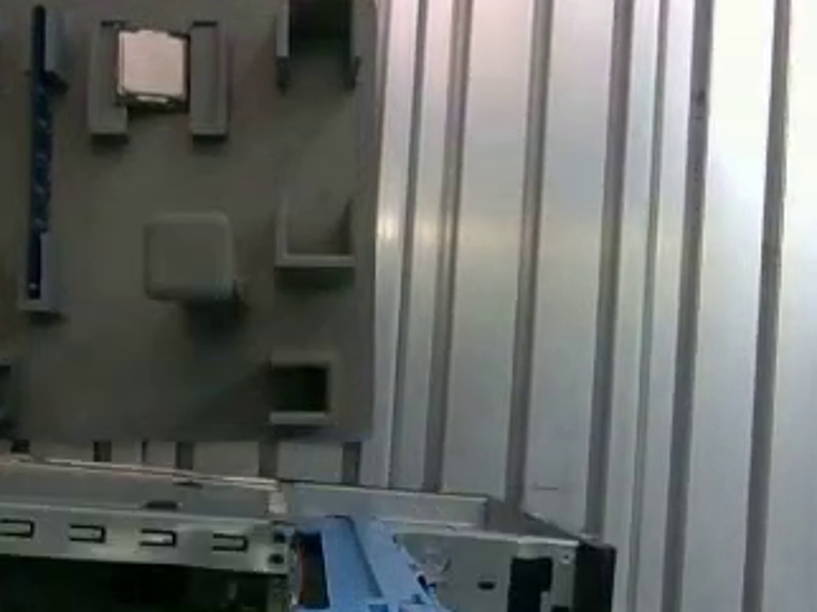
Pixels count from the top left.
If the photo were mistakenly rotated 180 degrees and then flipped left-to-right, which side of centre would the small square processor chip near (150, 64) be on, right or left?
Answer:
Left
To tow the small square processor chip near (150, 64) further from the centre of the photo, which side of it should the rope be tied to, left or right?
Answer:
Left
